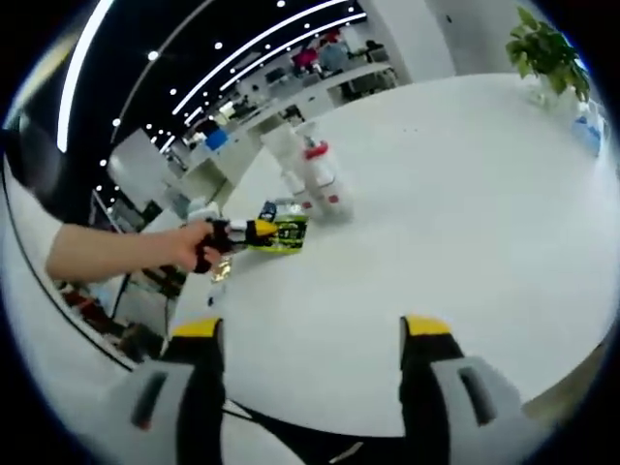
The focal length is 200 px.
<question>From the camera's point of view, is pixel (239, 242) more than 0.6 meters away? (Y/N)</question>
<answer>N.</answer>
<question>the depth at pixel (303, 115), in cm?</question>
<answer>205.8</answer>
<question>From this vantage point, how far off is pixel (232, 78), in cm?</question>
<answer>385.6</answer>
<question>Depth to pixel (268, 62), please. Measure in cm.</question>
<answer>380.9</answer>
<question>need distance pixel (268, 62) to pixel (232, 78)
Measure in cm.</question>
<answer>101.4</answer>
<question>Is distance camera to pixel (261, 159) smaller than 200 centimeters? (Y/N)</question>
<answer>Y.</answer>
